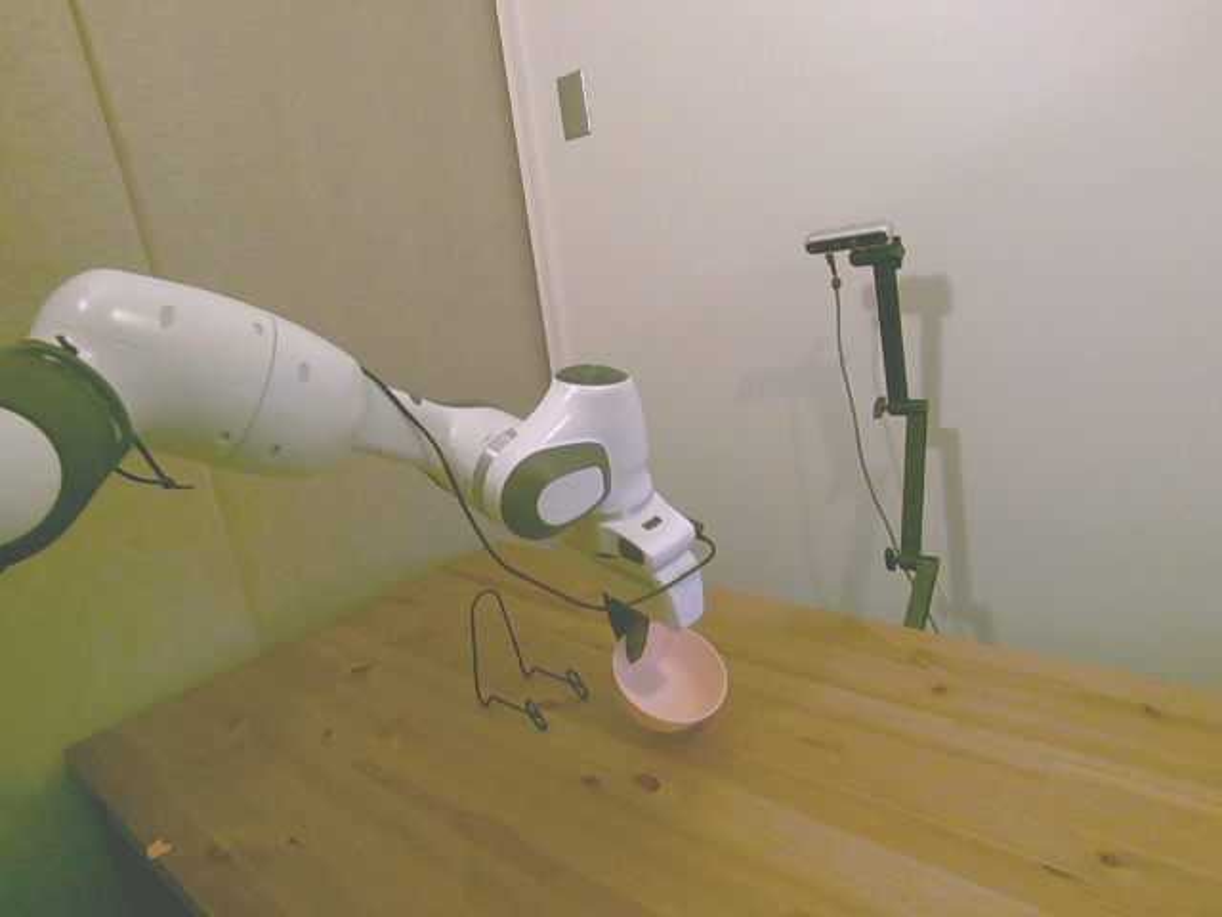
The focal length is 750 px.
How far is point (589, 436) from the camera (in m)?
0.67
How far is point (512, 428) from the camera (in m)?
0.68
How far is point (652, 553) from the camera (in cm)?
69.4
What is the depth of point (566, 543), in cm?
82.7
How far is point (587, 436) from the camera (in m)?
0.66
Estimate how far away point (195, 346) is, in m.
0.43
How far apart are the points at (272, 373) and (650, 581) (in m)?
0.41
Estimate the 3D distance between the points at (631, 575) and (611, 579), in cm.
3.4
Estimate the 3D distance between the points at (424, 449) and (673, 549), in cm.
24.9
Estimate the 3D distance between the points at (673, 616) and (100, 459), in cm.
49.5
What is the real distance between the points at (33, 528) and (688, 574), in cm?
51.1
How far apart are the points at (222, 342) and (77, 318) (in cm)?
7.1
